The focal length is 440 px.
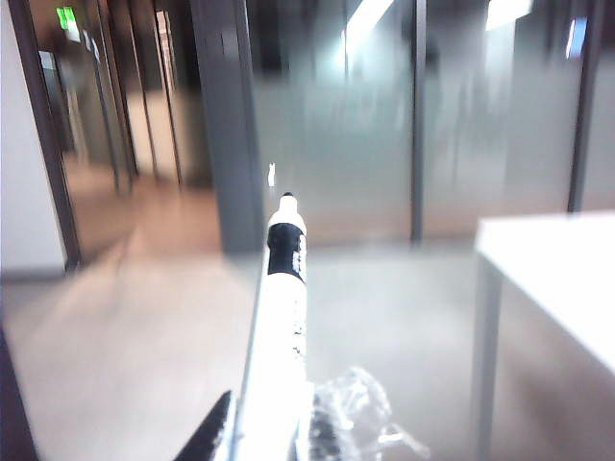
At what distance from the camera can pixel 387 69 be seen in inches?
94.39

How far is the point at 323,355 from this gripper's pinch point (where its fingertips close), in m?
1.777

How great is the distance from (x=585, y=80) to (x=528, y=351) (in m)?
1.676

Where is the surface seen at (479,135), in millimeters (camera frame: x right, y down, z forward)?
(981, -551, 2592)

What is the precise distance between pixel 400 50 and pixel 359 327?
149.1 centimetres

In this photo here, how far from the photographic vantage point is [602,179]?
8.811 feet

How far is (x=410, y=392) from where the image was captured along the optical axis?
156.7 centimetres

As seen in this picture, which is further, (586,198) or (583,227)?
(586,198)

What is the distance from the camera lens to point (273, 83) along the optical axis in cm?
235.9

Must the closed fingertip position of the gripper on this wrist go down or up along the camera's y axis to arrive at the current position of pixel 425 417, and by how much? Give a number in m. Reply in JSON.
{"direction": "down", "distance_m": 0.582}

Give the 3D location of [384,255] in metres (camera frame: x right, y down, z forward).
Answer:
(0.454, 0.170, 2.755)

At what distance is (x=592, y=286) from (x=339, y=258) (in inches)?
84.41

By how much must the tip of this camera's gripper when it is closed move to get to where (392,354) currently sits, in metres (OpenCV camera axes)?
(0.335, 0.478, 1.697)

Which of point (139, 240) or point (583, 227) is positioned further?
point (139, 240)

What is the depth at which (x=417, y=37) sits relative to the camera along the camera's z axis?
7.722 ft

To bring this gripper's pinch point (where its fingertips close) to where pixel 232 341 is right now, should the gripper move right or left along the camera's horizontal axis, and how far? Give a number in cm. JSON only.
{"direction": "left", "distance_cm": 32.9}

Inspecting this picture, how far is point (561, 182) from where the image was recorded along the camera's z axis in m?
2.715

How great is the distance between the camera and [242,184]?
2471 mm

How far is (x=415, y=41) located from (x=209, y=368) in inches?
76.20

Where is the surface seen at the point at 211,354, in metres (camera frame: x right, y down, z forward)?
(-0.402, 0.501, 1.743)

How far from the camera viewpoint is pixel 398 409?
58.78 inches

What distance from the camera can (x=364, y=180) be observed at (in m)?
2.588

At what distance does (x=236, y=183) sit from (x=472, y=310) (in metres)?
1.404

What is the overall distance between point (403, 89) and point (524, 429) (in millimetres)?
1771
